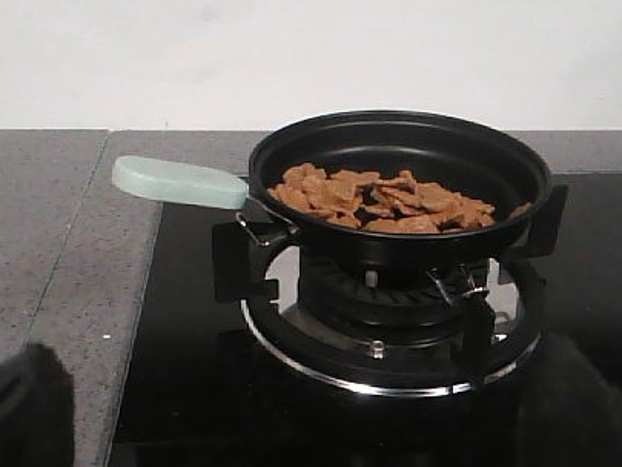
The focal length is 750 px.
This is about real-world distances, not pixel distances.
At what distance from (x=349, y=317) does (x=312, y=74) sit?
318mm

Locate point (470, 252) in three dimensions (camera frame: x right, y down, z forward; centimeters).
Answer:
(7.6, 0.9, 35.8)

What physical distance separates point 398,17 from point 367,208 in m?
0.288

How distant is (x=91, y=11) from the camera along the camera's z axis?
619 mm

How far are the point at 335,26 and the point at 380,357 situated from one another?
13.70 inches

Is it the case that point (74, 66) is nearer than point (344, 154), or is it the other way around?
point (344, 154)

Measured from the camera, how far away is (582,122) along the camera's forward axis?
2.320ft

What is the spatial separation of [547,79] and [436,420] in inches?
16.43

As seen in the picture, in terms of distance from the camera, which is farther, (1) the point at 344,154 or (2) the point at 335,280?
(1) the point at 344,154

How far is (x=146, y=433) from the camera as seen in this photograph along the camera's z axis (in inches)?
14.07

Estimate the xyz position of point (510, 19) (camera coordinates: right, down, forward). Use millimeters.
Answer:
(171, -184, 649)

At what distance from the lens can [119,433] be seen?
35.7 centimetres

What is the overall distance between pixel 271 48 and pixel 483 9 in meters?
0.183

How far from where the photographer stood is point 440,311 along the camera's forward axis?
1.302ft

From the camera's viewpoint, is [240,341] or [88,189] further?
[88,189]

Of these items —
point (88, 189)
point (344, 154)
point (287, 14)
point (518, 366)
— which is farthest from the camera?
point (287, 14)

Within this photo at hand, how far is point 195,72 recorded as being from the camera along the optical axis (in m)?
0.653

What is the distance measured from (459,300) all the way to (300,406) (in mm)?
95

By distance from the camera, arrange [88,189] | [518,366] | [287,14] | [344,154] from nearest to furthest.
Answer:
[518,366]
[344,154]
[88,189]
[287,14]

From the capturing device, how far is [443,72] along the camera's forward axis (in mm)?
670

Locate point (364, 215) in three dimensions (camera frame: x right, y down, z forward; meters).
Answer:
(0.029, -0.010, 0.411)

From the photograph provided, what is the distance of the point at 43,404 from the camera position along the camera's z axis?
0.092 meters

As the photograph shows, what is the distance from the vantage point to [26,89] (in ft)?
2.133
